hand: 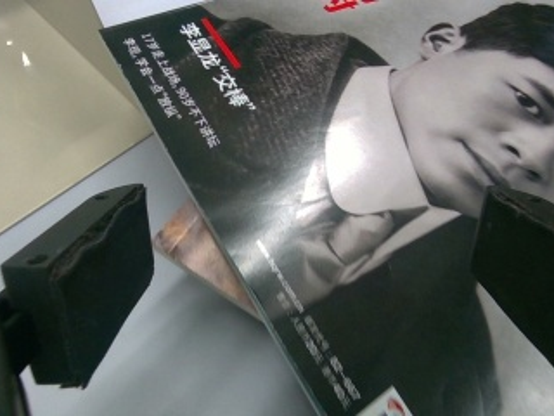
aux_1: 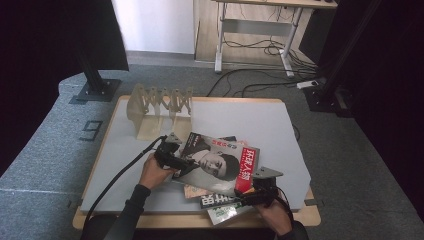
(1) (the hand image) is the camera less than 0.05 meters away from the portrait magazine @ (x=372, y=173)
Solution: no
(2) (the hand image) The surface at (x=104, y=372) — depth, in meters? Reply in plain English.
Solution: Estimated at 0.128 meters.
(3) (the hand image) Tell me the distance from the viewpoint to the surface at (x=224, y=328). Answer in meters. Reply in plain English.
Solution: Depth: 0.137 meters.
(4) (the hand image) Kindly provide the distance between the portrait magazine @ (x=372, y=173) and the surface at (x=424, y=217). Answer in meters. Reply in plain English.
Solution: approx 0.022 meters
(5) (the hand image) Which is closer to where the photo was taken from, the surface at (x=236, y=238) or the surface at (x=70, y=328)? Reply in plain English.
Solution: The closer one is the surface at (x=70, y=328).
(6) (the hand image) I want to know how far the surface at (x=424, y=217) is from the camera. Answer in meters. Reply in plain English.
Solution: The camera is 0.123 meters from the surface at (x=424, y=217).
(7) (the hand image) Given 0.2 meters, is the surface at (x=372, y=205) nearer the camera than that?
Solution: yes
